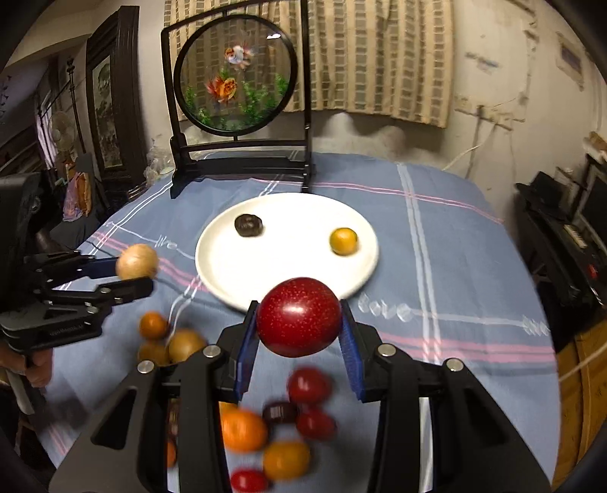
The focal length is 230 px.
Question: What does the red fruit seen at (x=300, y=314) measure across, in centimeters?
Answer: 3.8

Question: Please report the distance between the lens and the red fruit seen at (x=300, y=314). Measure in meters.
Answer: 0.093

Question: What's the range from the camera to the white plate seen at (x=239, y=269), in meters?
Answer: 0.319

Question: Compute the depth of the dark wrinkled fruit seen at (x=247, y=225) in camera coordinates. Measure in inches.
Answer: 14.2

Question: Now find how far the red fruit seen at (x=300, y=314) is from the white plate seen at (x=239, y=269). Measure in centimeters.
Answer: 24.2

